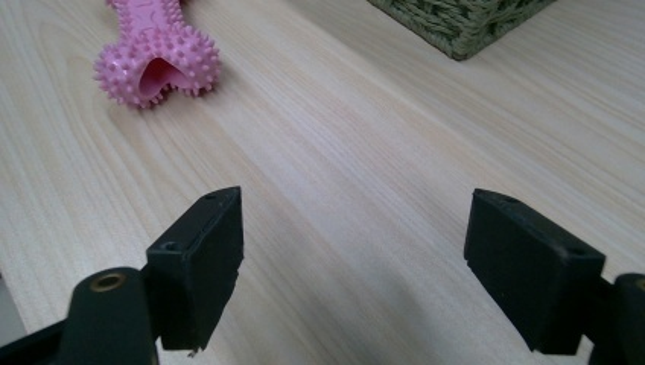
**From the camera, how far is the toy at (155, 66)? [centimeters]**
~16.7 centimetres

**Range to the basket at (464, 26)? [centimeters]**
~17.7 centimetres

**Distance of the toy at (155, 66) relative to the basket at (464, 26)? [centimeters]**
~16.3 centimetres

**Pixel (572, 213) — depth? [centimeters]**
~14.5 centimetres

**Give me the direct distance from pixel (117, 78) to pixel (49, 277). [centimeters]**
~9.0 centimetres

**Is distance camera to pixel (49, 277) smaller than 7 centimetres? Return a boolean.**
false

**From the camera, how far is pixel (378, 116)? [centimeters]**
~17.2 centimetres

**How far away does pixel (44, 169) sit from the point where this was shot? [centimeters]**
~15.5 centimetres

